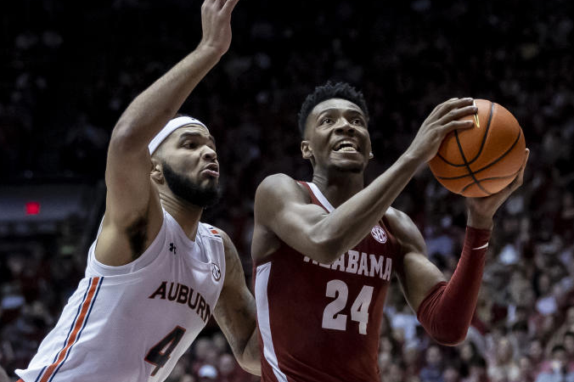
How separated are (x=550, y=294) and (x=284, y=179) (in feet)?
20.1

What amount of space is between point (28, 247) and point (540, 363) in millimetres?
9556

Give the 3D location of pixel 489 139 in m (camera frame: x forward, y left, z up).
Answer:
(3.52, -0.72, 0.18)

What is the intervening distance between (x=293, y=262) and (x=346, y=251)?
255 millimetres

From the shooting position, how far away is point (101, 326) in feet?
11.8

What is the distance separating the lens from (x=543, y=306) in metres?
9.23

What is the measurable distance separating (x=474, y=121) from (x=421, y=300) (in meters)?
0.80

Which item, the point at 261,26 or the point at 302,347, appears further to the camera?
the point at 261,26

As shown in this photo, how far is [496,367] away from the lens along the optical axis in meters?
8.29

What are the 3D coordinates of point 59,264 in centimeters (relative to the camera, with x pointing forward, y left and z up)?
(1363, 318, -103)

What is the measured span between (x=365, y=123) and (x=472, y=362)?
4.93 metres

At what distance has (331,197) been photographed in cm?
390

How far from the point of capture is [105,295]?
3613 mm

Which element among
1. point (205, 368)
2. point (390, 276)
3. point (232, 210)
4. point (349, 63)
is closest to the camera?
point (390, 276)

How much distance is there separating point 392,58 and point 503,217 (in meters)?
4.95

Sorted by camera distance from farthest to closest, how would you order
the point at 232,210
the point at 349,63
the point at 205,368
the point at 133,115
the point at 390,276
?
the point at 349,63, the point at 232,210, the point at 205,368, the point at 390,276, the point at 133,115

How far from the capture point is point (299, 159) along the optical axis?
13623mm

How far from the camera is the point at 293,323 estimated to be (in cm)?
369

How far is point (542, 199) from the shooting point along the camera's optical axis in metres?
11.0

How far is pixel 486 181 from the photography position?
11.9ft

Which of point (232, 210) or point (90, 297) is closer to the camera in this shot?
point (90, 297)

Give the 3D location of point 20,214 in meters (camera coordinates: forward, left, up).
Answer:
(15.46, 4.23, -0.37)
